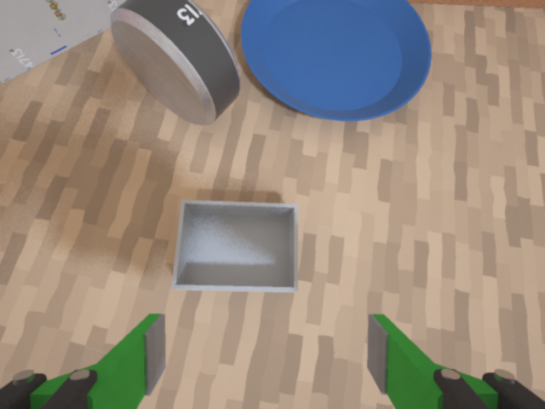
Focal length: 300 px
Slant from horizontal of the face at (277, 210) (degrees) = 88°
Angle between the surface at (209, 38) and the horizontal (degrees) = 40°
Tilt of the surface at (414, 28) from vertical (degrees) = 51°
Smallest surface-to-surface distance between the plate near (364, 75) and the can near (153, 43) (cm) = 2.4 cm
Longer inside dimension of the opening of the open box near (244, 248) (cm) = 7.0 cm
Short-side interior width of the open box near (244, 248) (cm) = 5.0 cm
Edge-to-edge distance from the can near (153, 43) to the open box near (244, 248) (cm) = 5.6 cm
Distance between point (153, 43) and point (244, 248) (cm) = 13.5 cm
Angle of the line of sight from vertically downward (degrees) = 18°
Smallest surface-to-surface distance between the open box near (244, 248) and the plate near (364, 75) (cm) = 7.5 cm
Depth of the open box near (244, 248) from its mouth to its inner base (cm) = 2.4 cm
